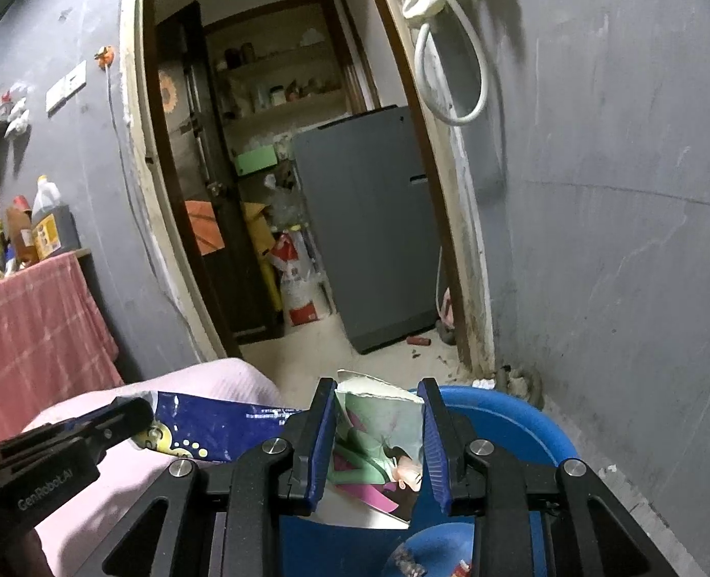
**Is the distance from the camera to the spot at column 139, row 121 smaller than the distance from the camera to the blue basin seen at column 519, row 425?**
no

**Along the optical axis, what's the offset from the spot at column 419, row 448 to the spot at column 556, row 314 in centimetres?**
~51.4 centimetres

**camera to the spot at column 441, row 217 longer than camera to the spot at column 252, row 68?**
no

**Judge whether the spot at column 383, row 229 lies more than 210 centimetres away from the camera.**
no

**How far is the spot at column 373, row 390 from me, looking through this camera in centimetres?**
~10.6 centimetres

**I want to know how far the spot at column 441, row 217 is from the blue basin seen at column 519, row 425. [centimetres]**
~67.0 centimetres

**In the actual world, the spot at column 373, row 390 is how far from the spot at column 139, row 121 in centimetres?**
~84.0 centimetres

